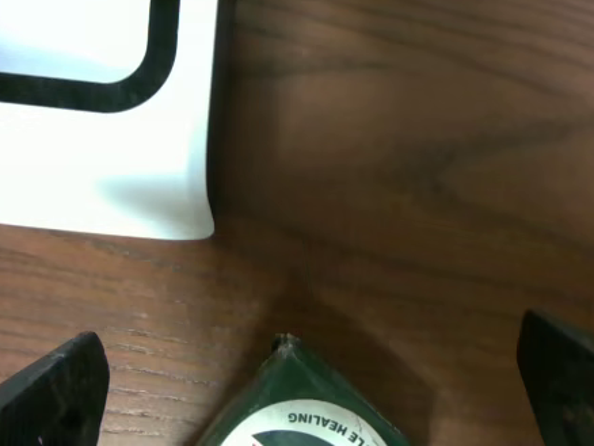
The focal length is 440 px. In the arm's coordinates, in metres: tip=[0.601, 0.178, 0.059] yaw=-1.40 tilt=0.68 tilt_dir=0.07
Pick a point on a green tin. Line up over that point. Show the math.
Green tin: pixel (303, 423)
Going straight down, the gripper lands at: (287, 348)
Error right in the image: about 0.004 m
Error up in the image: about -0.020 m
Image right, in the arm's axes = (cos(yaw), sin(yaw)) = (cos(-1.40), sin(-1.40)) = (0.170, -0.985)
Image up, in the arm's axes = (-sin(yaw), cos(yaw)) = (0.985, 0.170)
Move = error right * image right + error up * image up = 0.004 * (0.170, -0.985) + (-0.020) * (0.985, 0.170) = (-0.019, -0.007) m
Goal = tip + move = (0.601, 0.178) + (-0.019, -0.007) = (0.582, 0.171) m
Length of the move = sqrt((-0.019)^2 + (-0.007)^2) = 0.02025 m
Lined up before moving (within 0.02 m)? 0.02025 >= 0.02, so no
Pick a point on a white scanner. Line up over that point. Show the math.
White scanner: pixel (30, 80)
Going straight down, the gripper lands at: (287, 348)
Error right in the image: about -0.061 m
Error up in the image: about 0.059 m
Image right, in the arm's axes = (cos(yaw), sin(yaw)) = (cos(-1.40), sin(-1.40)) = (0.170, -0.985)
Image up, in the arm's axes = (-sin(yaw), cos(yaw)) = (0.985, 0.170)
Move = error right * image right + error up * image up = -0.061 * (0.170, -0.985) + 0.059 * (0.985, 0.170) = (0.048, 0.070) m
Goal = tip + move = (0.601, 0.178) + (0.048, 0.070) = (0.649, 0.248) m
Length of the move = sqrt(0.048^2 + 0.070^2) = 0.085 m
Lined up before moving (within 0.02 m)? 0.085 >= 0.02, so no
